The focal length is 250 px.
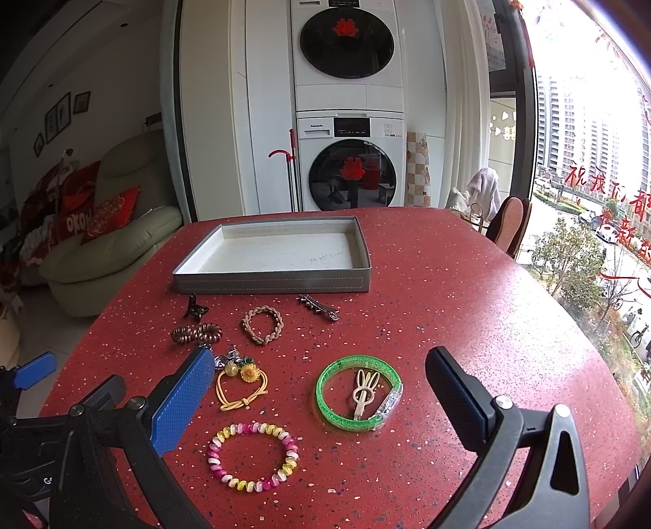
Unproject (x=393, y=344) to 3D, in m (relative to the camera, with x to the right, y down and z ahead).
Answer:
(0.079, 0.071, 0.252)

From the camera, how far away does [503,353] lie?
0.22 metres

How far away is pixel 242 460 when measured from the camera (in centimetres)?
15.1

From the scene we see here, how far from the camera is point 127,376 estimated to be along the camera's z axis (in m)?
0.21

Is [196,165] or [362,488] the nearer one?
[362,488]

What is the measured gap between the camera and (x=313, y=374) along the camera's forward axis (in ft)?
0.74

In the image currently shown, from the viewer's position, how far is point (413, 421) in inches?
6.86

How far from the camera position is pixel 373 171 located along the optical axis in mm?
1288

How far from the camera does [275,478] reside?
0.440ft

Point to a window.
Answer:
(590, 183)

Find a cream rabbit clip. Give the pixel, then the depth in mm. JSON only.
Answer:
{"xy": [363, 391], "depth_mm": 202}

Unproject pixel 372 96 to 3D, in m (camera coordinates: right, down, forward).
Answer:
(0.283, -0.960, 1.051)

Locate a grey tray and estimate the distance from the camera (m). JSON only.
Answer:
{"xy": [272, 283], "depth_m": 0.330}

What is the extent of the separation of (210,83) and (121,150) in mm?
983

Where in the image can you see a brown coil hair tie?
[196, 333]

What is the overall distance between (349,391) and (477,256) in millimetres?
362

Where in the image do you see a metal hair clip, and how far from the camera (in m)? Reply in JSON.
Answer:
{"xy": [318, 306], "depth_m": 0.301}

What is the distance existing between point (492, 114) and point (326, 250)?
1.37 meters

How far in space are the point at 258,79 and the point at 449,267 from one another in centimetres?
136.1

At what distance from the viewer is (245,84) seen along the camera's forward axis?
1014 mm

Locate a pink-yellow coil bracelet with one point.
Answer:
[253,455]

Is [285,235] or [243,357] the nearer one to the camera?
[243,357]

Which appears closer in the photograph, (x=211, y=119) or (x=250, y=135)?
(x=211, y=119)
